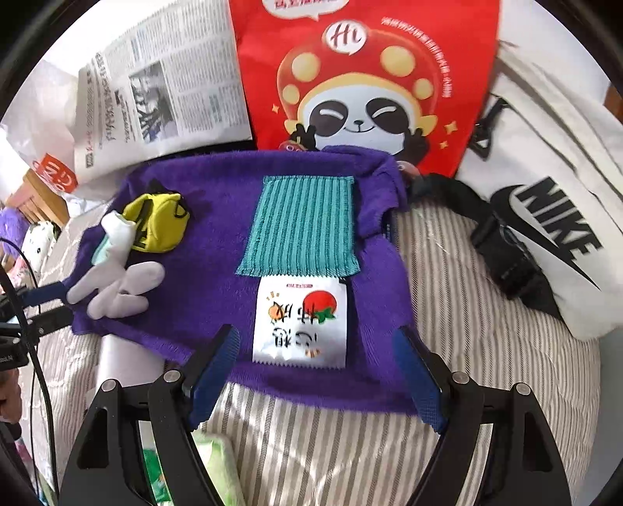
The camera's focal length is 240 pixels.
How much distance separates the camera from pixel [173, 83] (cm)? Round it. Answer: It's roughly 17 cm from the lens.
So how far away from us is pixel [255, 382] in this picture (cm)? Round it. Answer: Roughly 13 cm from the viewpoint.
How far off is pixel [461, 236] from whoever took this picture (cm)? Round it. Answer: I'd say 21 cm.
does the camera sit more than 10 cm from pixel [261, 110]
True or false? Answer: true
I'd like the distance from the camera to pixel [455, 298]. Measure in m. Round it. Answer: I'd say 0.18 m.
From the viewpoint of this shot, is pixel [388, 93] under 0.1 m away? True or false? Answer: false
